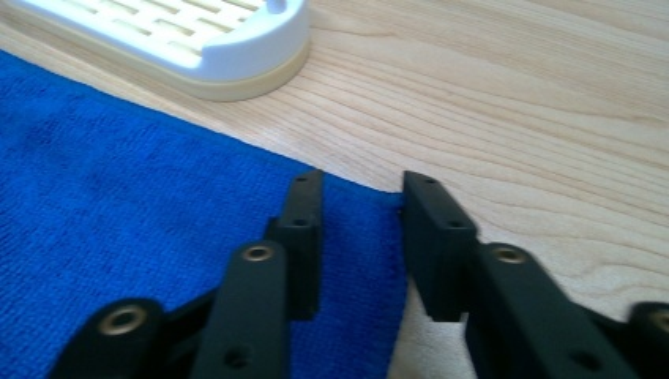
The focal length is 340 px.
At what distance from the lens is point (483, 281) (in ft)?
0.207

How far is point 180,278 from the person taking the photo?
10.2cm

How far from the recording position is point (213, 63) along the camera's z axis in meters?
0.123

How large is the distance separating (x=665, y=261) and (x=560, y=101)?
0.067 meters

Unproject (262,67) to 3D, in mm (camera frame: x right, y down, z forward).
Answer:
(-27, -46, 129)

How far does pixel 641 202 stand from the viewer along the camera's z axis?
115 mm

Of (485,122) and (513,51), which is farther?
(513,51)

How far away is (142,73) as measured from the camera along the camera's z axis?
144 millimetres

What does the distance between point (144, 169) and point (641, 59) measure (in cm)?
21.0

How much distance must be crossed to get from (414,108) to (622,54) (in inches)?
4.01

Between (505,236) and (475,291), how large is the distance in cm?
5.2

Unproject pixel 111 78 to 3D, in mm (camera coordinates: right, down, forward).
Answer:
(-95, -47, 145)

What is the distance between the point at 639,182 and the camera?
11.9 centimetres

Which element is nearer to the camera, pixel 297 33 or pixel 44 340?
pixel 44 340

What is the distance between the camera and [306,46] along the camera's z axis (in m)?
0.145

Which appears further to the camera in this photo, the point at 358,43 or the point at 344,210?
the point at 358,43

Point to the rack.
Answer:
(204, 40)

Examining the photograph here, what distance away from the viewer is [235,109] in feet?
0.447
